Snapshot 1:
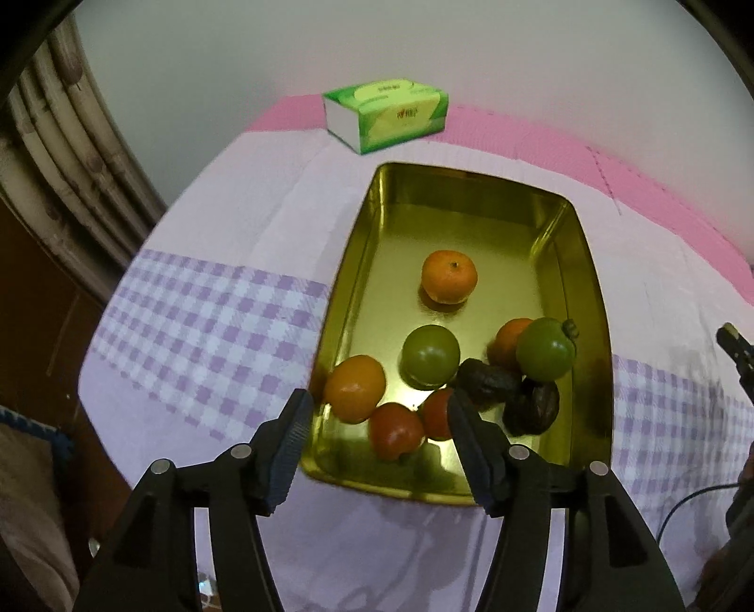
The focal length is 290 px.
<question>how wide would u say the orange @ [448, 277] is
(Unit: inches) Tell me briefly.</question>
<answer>The orange @ [448, 277] is roughly 1.5 in across.</answer>
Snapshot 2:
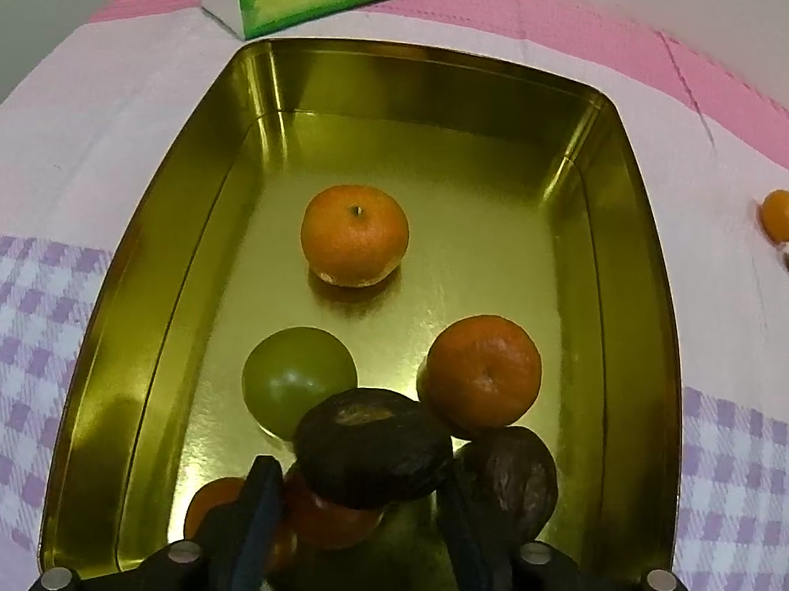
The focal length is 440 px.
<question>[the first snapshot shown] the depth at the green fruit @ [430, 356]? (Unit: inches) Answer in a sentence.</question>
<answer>In camera coordinates, the green fruit @ [430, 356] has a depth of 6.4 in.</answer>
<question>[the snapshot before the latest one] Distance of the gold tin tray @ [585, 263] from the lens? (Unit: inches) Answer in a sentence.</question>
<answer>The distance between the camera and the gold tin tray @ [585, 263] comes out to 6.9 in.</answer>
